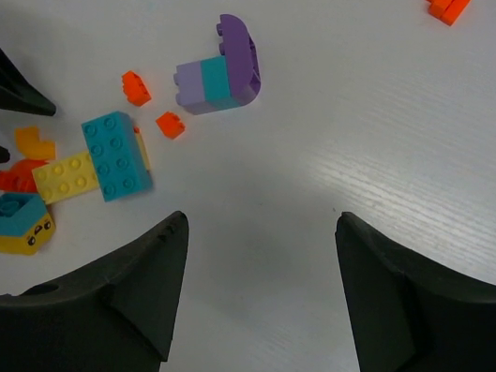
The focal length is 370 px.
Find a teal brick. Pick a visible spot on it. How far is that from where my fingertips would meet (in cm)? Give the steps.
Where the fingertips would meet: at (261, 220), depth: about 14.9 cm
Teal brick: at (215, 73), depth: about 26.7 cm
Forward = object depth - fingertip depth = 26.7 - 14.9 = 11.8 cm
Right of the fingertips: about -3.5 cm
Down from the fingertips: about -8.8 cm
Distance = sqrt(forward^2 + right^2 + down^2) = sqrt(11.8^2 + (-3.5)^2 + (-8.8)^2) = 15.1 cm
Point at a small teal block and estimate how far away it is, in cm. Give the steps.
Location: (110, 137)
Edges: (104, 115), (129, 194)
Size in pixels = sqrt((129 - 104)^2 + (194 - 115)^2) = 83 px
True size: about 6.2 cm
Depth = focal length * true size / size in pixels = 370 * 6.2 / 83 = 27.6 cm
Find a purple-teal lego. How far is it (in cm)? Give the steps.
Location: (237, 47)
Edges: (228, 14), (251, 102)
Size in pixels = sqrt((251 - 228)^2 + (102 - 14)^2) = 91 px
True size: about 6.5 cm
Depth = focal length * true size / size in pixels = 370 * 6.5 / 91 = 26.4 cm
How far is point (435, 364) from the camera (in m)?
0.065
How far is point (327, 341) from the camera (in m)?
0.266
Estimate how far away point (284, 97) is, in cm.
28.8
